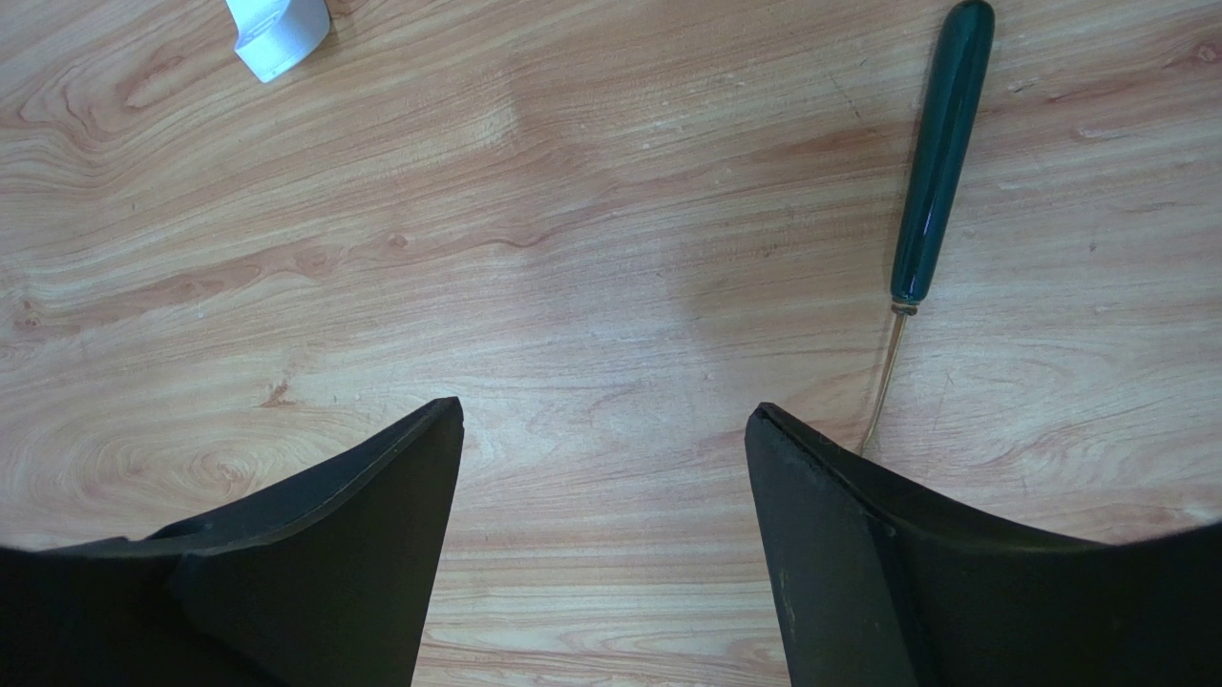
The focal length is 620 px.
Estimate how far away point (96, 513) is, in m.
0.384
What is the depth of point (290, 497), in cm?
8.7
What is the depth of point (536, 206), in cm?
23.1
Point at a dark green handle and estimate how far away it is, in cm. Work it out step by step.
Position in the image: (965, 41)
Endpoints: (917, 147), (963, 158)
Size in the image = sqrt((963 - 917)**2 + (158 - 147)**2) = 47 px
True size ~ 1.2 cm
Distance = focal length * true size / size in the image = 620 * 1.2 / 47 = 15.8 cm
